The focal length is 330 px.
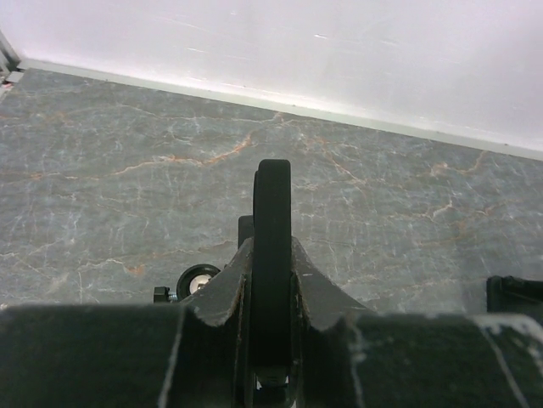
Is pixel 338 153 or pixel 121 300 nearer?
pixel 121 300

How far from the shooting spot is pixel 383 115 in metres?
0.50

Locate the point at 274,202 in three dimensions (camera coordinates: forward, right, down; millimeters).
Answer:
(112, -1, -1)

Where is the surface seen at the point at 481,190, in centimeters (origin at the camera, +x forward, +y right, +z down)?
(44.6, 27.7, -1.9)

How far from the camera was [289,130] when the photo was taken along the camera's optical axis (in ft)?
1.54

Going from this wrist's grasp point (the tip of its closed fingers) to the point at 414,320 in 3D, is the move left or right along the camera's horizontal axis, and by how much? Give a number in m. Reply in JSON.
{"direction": "right", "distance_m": 0.016}

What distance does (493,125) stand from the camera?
1.609 feet

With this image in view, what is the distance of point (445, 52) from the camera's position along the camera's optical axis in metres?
0.41

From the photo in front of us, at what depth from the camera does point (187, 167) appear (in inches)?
16.64

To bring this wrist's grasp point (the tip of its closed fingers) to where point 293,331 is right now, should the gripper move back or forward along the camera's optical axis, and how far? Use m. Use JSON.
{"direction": "back", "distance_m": 0.059}

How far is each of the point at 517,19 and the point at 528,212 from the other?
9.23 inches

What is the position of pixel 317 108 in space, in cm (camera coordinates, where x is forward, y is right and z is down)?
(49.5, 6.1, -14.4)

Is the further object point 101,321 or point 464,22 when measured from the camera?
point 464,22

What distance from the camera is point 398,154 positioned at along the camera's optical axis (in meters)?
0.46

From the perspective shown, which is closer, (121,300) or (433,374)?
(433,374)

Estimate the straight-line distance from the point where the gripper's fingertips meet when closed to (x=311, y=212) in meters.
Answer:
0.26

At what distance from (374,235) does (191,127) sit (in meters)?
0.28

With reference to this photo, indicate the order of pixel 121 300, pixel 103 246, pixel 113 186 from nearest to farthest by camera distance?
pixel 121 300
pixel 103 246
pixel 113 186

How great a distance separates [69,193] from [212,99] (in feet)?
0.74

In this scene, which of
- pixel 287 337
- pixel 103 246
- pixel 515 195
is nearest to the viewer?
pixel 287 337

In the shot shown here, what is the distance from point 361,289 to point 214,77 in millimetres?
361

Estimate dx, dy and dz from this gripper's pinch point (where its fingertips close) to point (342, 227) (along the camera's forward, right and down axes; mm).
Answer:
(250, 81, 8)

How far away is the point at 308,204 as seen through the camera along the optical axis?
1.349 ft

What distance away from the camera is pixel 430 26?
38.6cm

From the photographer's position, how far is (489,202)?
0.44 metres

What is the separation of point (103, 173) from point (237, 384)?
402 mm

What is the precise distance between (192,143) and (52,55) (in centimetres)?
28.0
